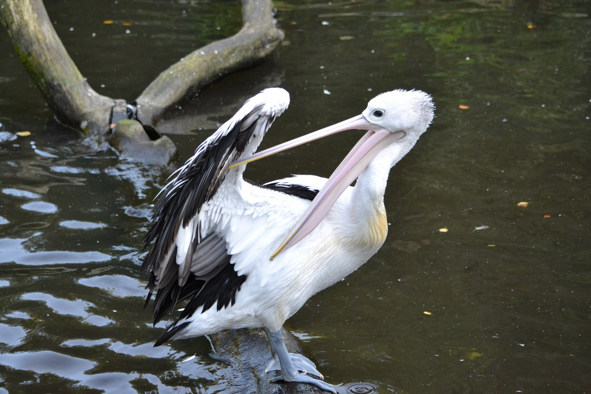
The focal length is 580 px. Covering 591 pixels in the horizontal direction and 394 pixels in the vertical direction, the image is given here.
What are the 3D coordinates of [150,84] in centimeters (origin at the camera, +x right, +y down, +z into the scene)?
(-142, -110, 560)

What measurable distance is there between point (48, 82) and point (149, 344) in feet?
9.55

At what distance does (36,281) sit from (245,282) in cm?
146

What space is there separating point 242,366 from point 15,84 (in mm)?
4454

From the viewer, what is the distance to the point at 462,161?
15.8ft

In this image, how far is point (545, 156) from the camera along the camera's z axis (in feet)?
15.9

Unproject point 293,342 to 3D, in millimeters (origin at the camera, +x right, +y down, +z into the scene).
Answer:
(-10, 761, 3002)

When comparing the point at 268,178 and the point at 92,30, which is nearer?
the point at 268,178

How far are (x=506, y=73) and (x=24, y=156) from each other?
4966mm

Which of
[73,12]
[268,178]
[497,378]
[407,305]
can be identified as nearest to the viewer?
[497,378]

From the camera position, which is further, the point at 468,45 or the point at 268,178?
the point at 468,45

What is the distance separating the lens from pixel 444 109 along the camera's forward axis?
566 cm

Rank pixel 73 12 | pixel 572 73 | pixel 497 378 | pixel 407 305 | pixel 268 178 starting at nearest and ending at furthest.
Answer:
pixel 497 378 → pixel 407 305 → pixel 268 178 → pixel 572 73 → pixel 73 12

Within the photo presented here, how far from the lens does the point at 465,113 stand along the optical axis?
219 inches

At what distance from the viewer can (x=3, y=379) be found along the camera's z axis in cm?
269

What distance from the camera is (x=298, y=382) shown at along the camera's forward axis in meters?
2.62

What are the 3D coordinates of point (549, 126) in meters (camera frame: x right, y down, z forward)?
(2.34, -0.65, 5.29)

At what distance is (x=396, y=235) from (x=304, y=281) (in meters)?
1.58

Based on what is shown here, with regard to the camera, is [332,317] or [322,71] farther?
[322,71]

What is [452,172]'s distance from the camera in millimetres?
4680

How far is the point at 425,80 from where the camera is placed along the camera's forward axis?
20.3 ft

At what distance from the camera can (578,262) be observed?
370cm

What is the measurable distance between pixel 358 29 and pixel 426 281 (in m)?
4.95
